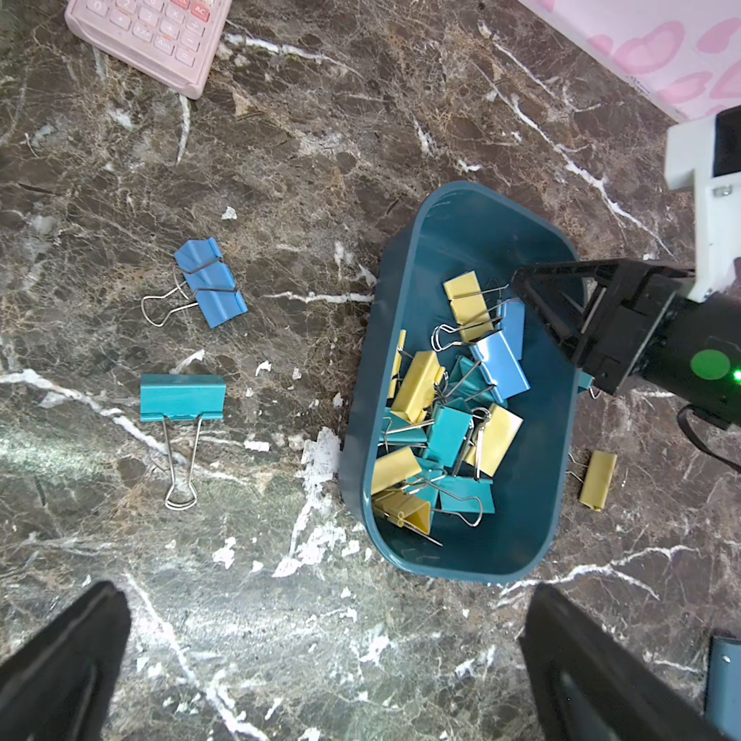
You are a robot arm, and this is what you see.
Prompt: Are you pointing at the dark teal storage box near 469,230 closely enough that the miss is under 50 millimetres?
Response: no

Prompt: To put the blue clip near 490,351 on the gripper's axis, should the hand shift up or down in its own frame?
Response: In the gripper's own frame, the vertical direction toward the blue clip near 490,351 is down.

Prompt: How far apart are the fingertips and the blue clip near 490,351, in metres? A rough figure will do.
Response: 0.28 metres, roughly.

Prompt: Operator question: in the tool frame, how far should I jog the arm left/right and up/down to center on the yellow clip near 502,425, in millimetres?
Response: Move the gripper 146 millimetres right and 101 millimetres down.

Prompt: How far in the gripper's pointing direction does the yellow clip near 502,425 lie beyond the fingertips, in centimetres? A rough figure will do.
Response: 22 centimetres in the pointing direction.

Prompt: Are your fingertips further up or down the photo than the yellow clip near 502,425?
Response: The fingertips are further down in the photo.

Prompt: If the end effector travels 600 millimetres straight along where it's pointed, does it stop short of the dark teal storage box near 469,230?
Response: no

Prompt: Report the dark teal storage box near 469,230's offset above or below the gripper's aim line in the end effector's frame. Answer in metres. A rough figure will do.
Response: It's 0.03 metres up.

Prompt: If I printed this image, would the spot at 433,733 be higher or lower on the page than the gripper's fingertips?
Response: The spot at 433,733 is lower in the image.

